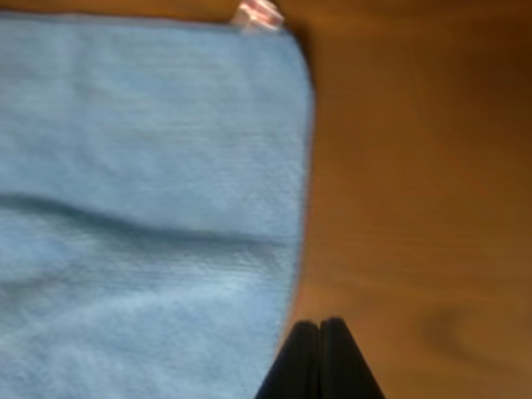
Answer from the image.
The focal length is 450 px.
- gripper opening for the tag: 1.2 inches
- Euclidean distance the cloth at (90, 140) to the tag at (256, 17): 5.4 inches
